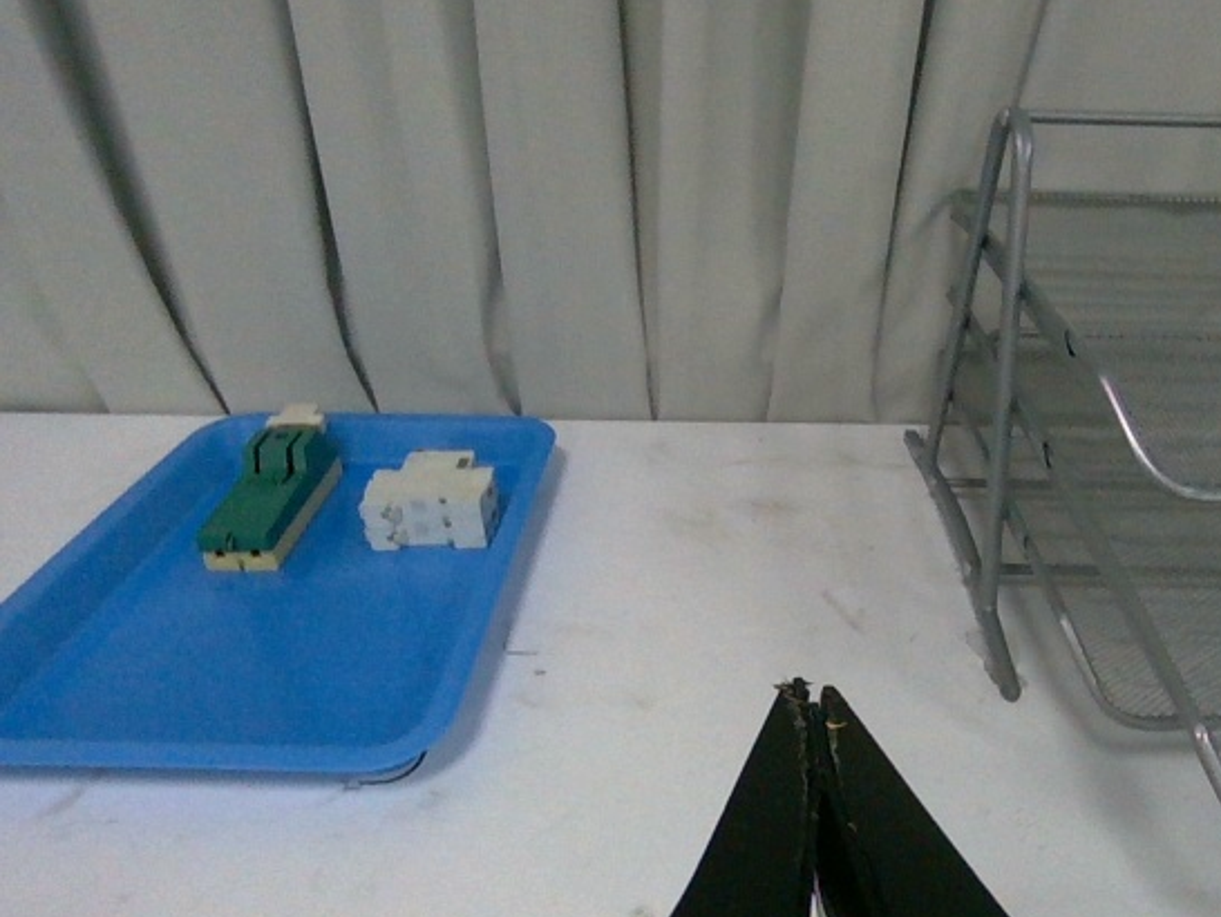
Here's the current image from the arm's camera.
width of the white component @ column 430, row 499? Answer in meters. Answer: 0.083 m.
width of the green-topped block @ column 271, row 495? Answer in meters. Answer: 0.056 m.
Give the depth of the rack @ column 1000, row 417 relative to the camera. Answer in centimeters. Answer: 46.7 cm.
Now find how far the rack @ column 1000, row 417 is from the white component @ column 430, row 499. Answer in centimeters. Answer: 33.9 cm.
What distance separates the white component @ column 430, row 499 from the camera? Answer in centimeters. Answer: 55.1 cm.
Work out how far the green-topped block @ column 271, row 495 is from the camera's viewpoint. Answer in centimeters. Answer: 57.3 cm.
